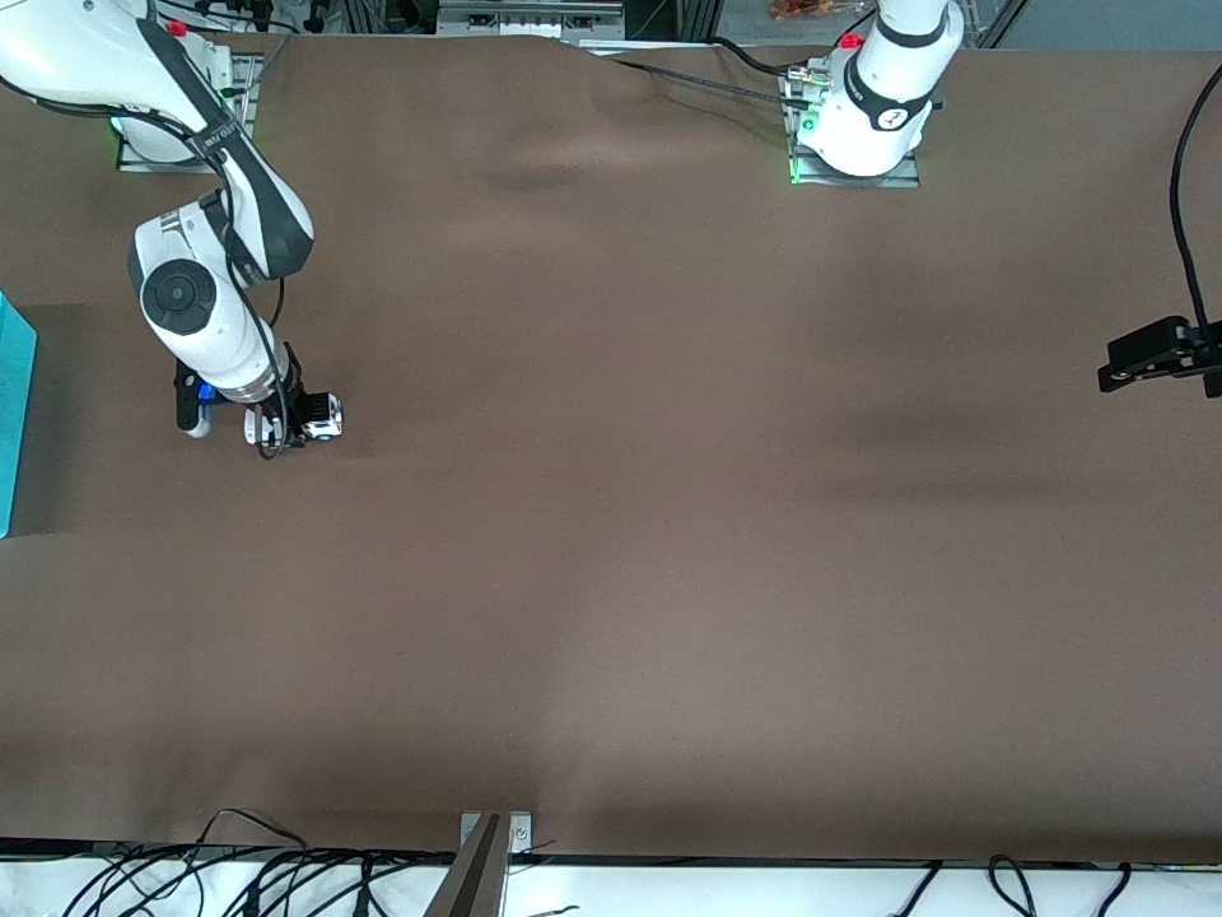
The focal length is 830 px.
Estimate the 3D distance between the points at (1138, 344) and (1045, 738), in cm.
58.6
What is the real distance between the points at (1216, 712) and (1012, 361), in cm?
49.3
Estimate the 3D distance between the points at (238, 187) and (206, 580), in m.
0.50
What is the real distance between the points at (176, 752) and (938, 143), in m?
1.36
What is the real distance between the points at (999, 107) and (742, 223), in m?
0.47
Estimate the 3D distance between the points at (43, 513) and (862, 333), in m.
1.13
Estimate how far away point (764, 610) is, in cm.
104.3
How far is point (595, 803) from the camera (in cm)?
97.2
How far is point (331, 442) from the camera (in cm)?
110.5
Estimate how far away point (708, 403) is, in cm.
113.3
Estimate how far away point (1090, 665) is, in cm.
102.2
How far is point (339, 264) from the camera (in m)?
1.20
